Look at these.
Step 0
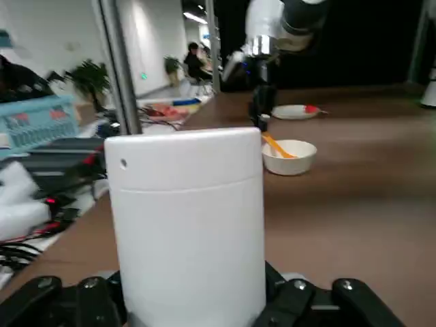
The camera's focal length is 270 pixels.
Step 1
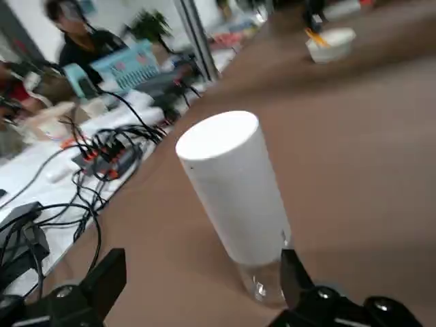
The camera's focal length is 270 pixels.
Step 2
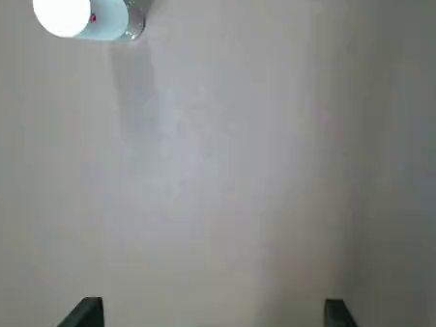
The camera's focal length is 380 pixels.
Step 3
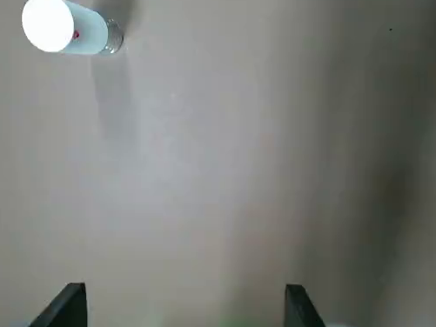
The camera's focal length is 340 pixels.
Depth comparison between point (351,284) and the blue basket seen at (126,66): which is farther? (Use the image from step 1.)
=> blue basket seen at (126,66)
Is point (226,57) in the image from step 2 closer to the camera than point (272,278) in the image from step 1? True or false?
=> False.
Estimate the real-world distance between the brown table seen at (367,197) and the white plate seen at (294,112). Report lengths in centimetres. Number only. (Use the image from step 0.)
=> 64.6
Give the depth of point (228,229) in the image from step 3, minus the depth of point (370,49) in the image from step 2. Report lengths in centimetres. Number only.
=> 9.8
